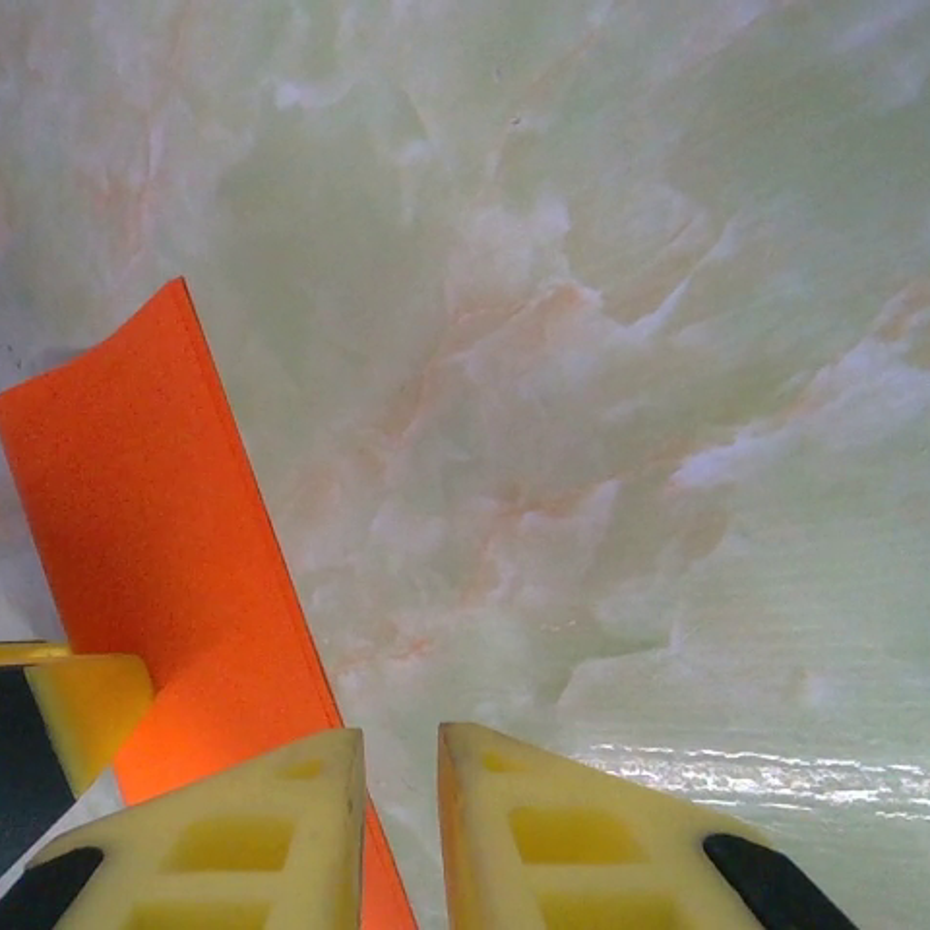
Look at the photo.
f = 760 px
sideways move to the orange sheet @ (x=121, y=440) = 7.8 cm to the left
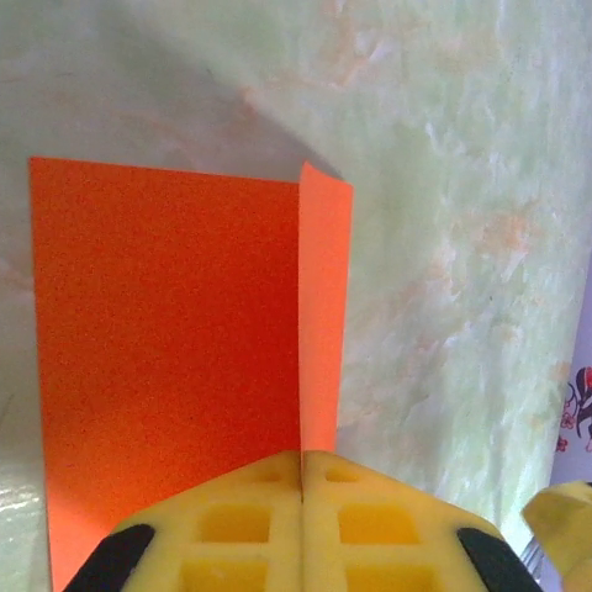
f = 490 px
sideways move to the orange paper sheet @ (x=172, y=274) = 3.1 cm to the left
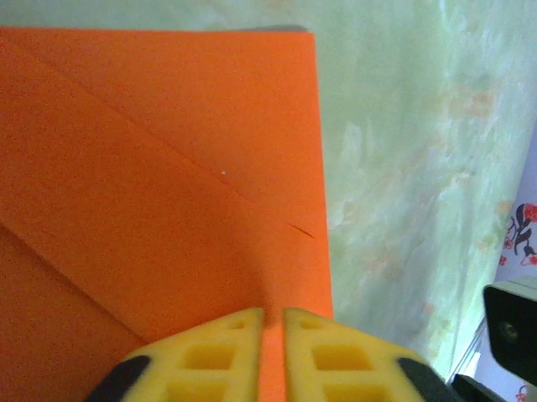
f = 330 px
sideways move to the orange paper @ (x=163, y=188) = 2.2 cm to the left
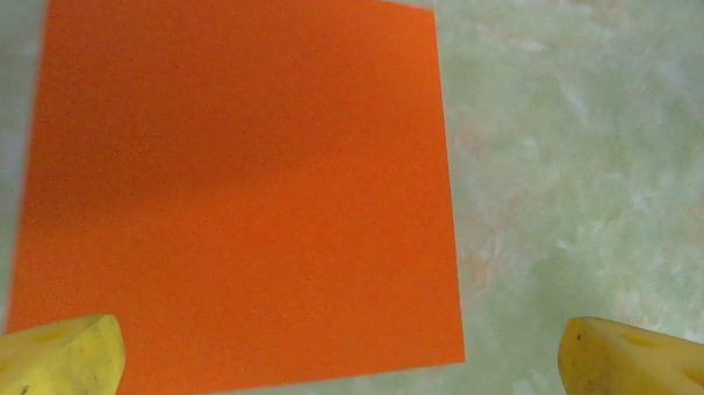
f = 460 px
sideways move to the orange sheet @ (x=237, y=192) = 4.6 cm to the left
